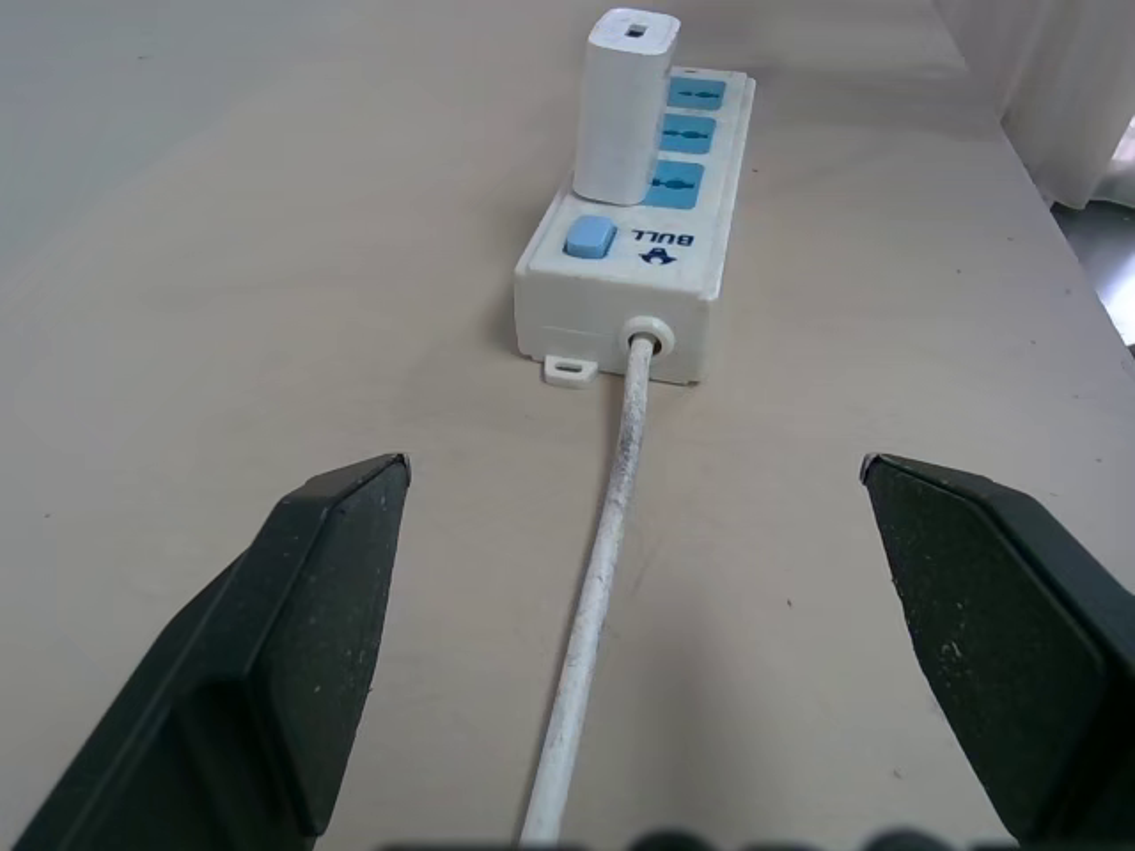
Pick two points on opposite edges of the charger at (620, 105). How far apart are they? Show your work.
True span ≈ 2.3 cm
Edges: (580, 98), (662, 113)
Apparent span = √((662 - 580)² + (113 - 98)²) = 83 px
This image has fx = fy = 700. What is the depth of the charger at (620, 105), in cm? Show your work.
Distance = focal length · true span / apparent span = 700 · 2.3 / 83 = 19.4 cm
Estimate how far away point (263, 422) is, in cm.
19.1
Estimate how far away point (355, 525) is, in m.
0.079
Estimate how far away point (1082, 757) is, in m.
0.061
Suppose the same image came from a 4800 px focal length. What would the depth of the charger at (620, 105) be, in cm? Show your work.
Distance = focal length · true span / apparent span = 4800 · 2.3 / 83 = 133.0 cm
